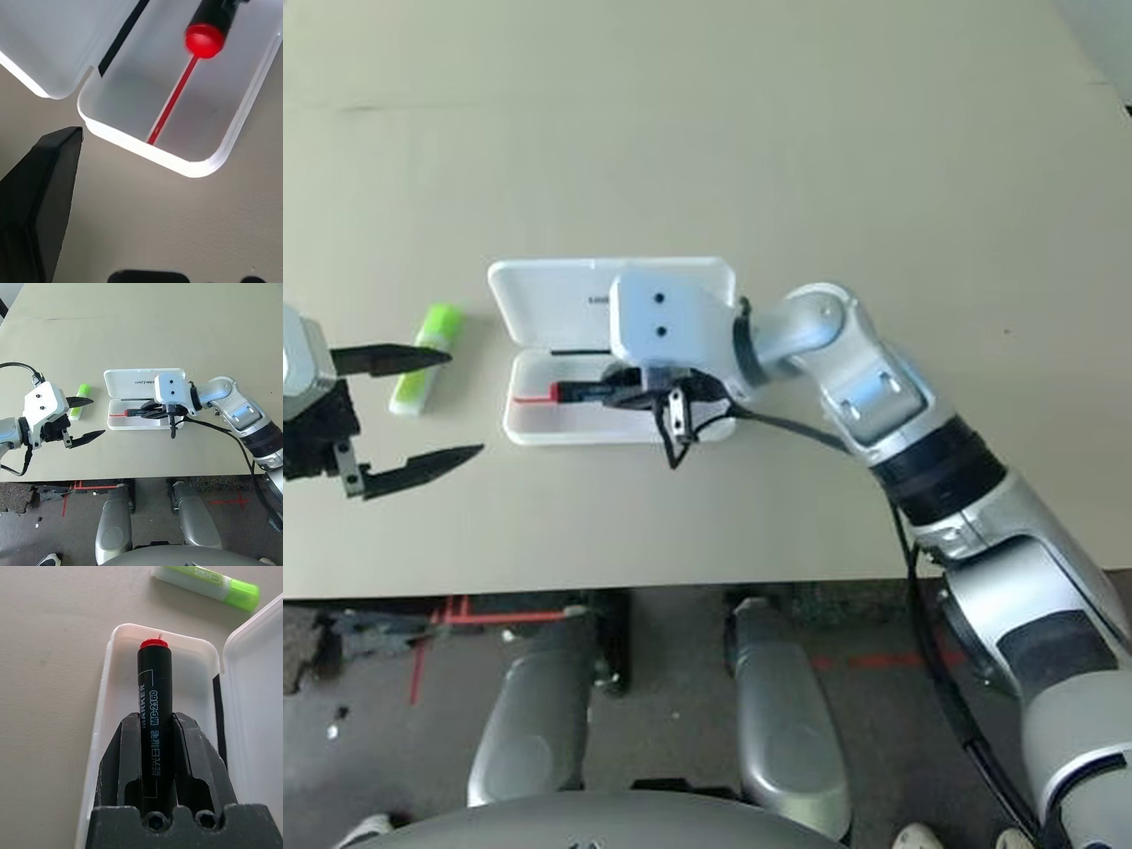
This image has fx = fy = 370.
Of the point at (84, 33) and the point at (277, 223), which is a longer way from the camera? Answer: The point at (84, 33)
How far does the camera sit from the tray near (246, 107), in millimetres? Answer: 192 mm
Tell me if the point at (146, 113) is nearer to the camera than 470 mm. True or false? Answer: True
